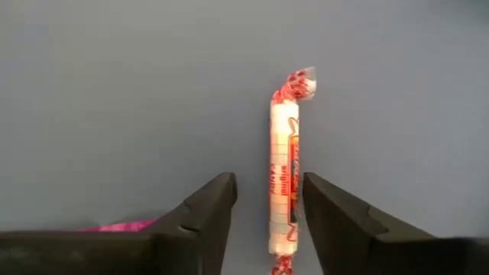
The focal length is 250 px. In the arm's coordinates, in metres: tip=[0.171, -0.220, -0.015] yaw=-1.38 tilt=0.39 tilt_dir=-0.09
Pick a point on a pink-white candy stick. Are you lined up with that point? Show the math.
Pink-white candy stick: pixel (283, 183)
Going straight down, the gripper lands at: (269, 180)
Error right in the image ≈ 0.001 m
Error up in the image ≈ 0.002 m
Image right, in the arm's axes = (cos(yaw), sin(yaw)) = (cos(-1.38), sin(-1.38)) = (0.190, -0.982)
Image up, in the arm's axes = (-sin(yaw), cos(yaw)) = (0.982, 0.190)
Move = error right · image right + error up · image up = 0.001 · (0.190, -0.982) + 0.002 · (0.982, 0.190) = (0.002, -0.001) m
Goal = tip + move = (0.171, -0.220) + (0.002, -0.001) = (0.173, -0.221) m
Length of the move = √(0.002² + (-0.001)²) = 0.002 m
Lined up (within 0.02 m)? 0.002 < 0.02, so yes
